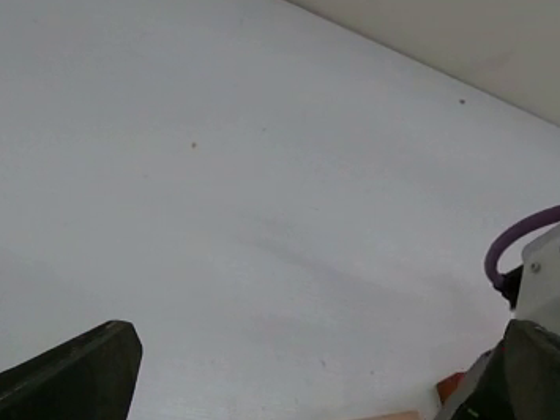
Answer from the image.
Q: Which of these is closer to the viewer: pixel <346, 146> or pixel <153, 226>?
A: pixel <153, 226>
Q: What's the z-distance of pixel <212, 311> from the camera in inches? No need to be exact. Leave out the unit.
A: 19
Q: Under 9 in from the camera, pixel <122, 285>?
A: No
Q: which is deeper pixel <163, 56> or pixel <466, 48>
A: pixel <466, 48>
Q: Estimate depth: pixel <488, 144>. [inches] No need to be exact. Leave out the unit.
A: 28
